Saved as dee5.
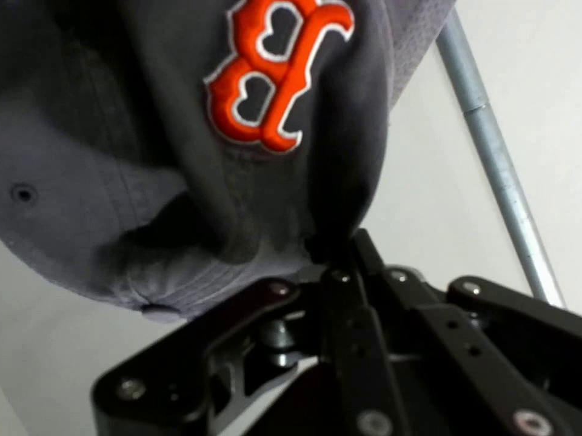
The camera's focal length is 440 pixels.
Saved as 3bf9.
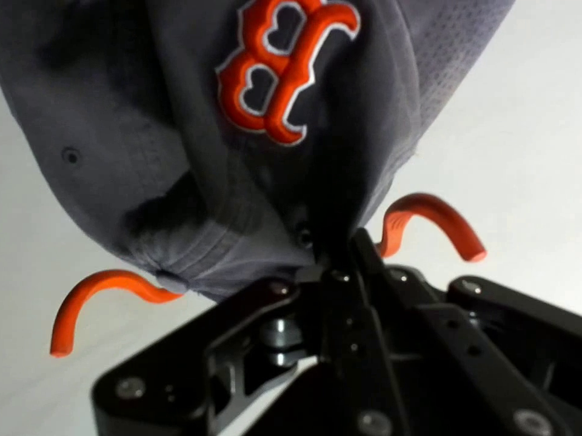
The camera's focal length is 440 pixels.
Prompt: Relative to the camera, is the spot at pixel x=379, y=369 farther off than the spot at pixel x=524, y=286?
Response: No

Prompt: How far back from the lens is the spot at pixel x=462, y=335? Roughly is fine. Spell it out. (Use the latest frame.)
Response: Ten centimetres

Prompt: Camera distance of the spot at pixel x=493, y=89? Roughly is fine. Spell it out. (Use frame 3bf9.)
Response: Sixty-eight centimetres

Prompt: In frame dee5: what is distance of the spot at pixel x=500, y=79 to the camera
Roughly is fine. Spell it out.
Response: Fifty-eight centimetres

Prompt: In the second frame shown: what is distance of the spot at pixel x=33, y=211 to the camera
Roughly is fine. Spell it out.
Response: Seventy-nine centimetres

